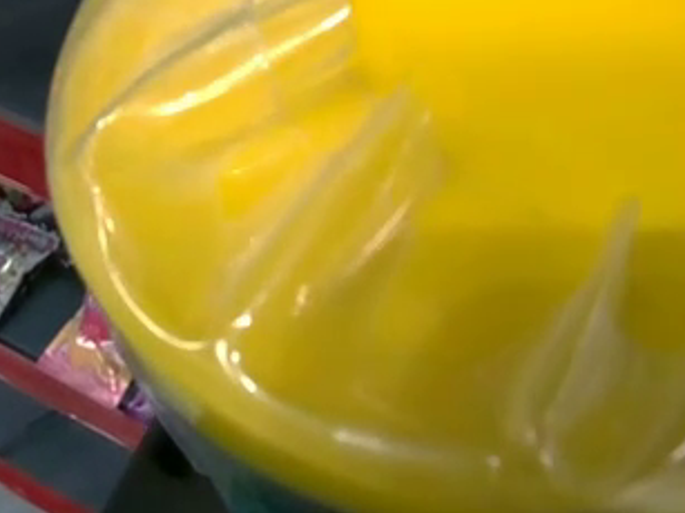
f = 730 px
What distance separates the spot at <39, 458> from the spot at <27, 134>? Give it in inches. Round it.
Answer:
34 inches.
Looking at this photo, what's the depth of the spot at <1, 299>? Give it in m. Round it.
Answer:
0.85 metres.
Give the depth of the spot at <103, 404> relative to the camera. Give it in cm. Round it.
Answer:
79 centimetres.
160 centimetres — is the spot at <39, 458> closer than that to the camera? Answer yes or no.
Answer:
Yes.
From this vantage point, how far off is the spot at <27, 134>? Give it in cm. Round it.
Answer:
44 centimetres.
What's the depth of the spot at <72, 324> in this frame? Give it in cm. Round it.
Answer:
84 centimetres.
